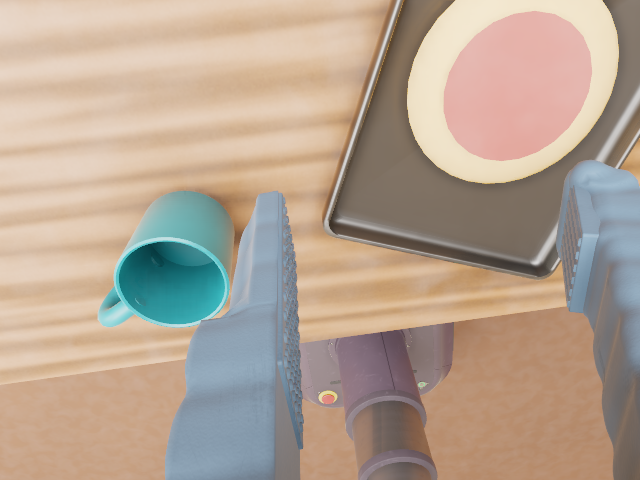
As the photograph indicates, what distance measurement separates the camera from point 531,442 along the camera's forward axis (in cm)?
177.9

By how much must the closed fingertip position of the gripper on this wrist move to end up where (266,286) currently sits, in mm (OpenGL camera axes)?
(-3, -18, 61)

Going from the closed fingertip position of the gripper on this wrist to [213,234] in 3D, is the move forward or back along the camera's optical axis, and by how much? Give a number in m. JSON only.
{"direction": "forward", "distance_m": 0.070}

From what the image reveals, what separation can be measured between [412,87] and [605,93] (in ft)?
0.354

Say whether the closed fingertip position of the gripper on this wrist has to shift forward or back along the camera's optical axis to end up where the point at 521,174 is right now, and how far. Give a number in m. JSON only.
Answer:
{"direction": "forward", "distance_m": 0.099}

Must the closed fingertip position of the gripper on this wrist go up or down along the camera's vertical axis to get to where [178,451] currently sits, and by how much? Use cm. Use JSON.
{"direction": "down", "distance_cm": 4.6}

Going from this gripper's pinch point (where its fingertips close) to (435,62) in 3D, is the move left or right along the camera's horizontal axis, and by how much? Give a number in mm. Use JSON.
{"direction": "right", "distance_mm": 72}

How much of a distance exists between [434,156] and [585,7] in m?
0.103

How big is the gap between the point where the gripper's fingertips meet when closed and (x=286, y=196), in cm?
11.0

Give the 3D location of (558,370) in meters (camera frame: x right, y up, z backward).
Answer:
(0.752, -0.411, -1.589)

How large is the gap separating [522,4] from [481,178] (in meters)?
0.096

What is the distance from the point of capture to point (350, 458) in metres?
1.765

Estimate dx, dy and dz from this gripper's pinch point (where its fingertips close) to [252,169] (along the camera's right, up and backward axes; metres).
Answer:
(-0.029, 0.037, -0.097)

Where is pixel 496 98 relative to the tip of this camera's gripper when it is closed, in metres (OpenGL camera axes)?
(0.107, 0.072, -0.068)

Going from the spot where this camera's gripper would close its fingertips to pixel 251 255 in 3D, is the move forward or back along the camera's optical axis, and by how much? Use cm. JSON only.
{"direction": "back", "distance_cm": 4.4}

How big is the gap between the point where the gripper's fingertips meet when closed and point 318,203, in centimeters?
11.4

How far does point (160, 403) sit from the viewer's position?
1.558 metres

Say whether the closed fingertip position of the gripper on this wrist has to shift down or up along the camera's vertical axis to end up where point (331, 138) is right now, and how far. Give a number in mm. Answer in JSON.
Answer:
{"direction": "up", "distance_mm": 54}

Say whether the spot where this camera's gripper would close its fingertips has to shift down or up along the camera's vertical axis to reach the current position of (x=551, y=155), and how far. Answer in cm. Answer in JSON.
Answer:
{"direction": "up", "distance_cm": 4.5}

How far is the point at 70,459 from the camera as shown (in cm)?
167.5
